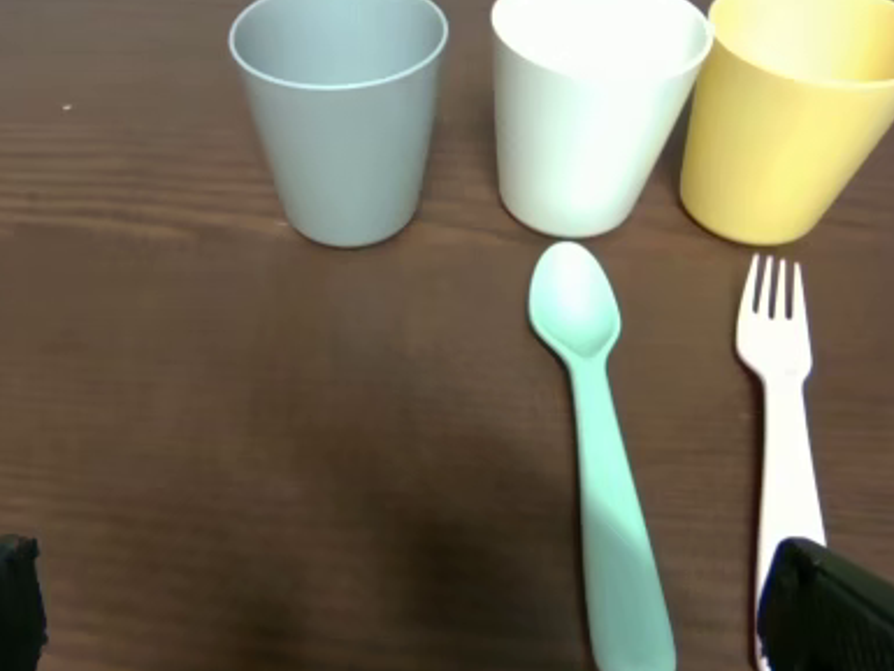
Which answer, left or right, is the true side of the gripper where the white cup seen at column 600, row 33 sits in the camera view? right
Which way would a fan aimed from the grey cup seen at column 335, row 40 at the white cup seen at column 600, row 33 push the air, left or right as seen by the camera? right
